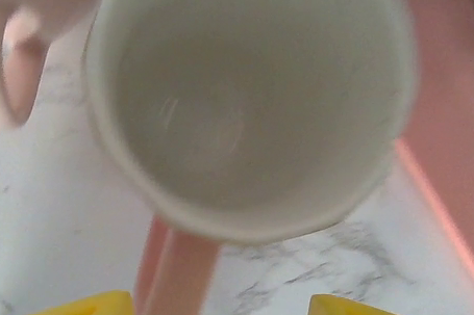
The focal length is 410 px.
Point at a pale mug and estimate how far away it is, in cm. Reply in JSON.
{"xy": [209, 115], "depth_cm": 18.4}
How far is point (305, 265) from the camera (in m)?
0.223
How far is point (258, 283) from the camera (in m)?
0.217
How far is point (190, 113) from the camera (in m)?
0.183
